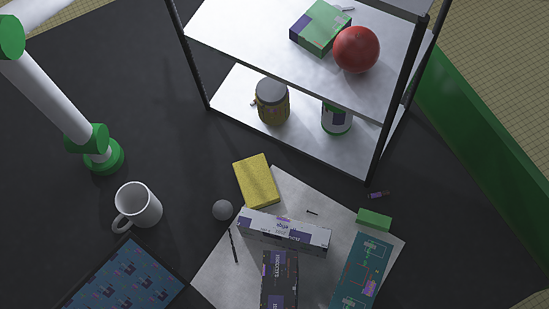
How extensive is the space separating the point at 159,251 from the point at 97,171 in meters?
0.22

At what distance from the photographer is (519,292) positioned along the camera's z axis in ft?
3.13

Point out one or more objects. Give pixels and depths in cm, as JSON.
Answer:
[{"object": "ball", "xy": [222, 209], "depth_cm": 100.8}, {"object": "battery", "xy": [378, 194], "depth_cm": 103.5}, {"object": "box", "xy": [319, 28], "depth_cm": 84.3}, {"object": "jar", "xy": [272, 101], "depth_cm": 101.1}]

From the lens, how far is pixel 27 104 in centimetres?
118.0

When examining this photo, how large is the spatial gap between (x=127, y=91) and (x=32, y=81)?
403 millimetres

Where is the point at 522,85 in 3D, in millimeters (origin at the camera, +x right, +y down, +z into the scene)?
(1010, -280, 2034)

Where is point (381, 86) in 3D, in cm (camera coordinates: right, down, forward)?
(17.6, -11.2, 82.5)

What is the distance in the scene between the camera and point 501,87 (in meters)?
2.04

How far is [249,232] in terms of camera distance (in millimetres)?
969

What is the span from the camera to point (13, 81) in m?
0.77

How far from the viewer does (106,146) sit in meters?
1.03

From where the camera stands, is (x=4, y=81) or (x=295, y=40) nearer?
(x=295, y=40)

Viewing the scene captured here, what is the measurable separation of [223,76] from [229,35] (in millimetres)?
302

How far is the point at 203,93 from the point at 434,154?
51.2 cm

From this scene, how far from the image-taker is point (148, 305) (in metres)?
0.93

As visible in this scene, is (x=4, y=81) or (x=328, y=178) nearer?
(x=328, y=178)

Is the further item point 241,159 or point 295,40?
point 241,159

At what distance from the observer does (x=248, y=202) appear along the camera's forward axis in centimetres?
102.6
